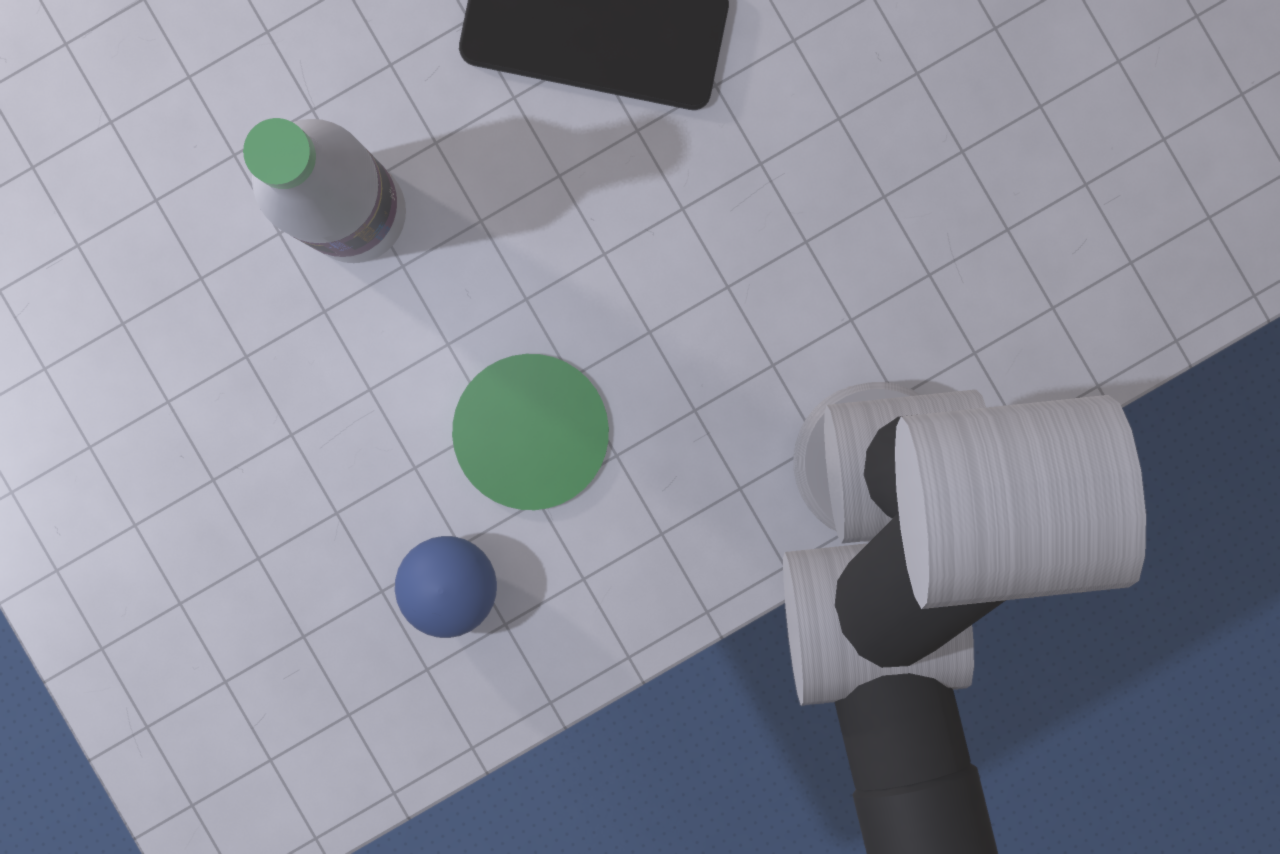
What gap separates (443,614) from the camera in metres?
1.033

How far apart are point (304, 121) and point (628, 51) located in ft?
0.718

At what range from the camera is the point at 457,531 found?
3.565 feet

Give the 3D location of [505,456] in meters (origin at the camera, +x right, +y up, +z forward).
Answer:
(-0.077, -0.017, 1.083)

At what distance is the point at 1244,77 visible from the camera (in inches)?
42.80

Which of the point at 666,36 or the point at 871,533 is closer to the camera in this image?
the point at 871,533

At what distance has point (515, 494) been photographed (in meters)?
1.082

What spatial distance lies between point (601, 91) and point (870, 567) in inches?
16.65

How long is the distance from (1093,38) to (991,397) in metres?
0.214

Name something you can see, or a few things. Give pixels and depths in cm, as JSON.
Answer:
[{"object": "coaster", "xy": [530, 431], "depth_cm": 108.3}]

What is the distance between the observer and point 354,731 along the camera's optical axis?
1.086 metres

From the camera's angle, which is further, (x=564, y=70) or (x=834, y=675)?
(x=564, y=70)

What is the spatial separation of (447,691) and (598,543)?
121mm

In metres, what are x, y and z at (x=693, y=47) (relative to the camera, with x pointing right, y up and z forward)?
(0.030, 0.216, 1.079)

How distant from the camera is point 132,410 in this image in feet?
3.565

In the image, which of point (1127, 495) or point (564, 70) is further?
point (564, 70)

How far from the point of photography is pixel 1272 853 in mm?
1918

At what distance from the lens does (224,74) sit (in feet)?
3.567
